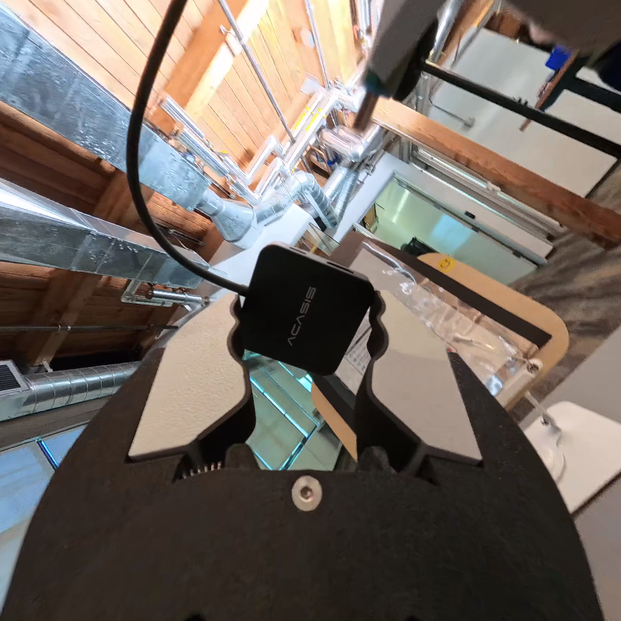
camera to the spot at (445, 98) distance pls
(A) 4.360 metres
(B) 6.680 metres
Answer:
A
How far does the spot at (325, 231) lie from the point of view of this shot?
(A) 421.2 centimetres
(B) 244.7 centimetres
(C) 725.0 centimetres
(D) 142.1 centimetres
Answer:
A
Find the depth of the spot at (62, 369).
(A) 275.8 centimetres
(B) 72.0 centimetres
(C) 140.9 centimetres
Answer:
A
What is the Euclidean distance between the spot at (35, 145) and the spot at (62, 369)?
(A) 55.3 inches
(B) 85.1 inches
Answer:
B
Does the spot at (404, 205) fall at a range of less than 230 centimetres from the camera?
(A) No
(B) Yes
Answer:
A
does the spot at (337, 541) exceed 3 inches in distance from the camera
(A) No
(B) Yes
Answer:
A
